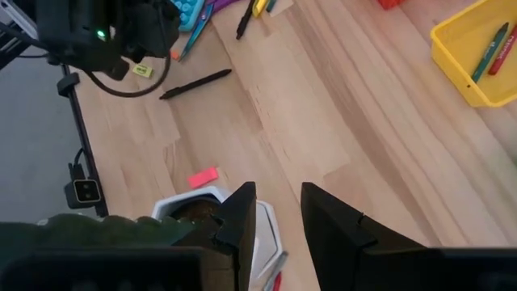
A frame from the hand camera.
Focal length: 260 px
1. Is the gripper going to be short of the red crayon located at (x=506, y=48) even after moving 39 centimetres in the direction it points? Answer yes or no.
No.
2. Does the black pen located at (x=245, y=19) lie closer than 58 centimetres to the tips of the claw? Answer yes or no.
Yes.
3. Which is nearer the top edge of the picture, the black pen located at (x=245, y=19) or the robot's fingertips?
The black pen located at (x=245, y=19) is closer to the top edge than the robot's fingertips.
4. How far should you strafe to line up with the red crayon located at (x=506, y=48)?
About 0.297 metres right.
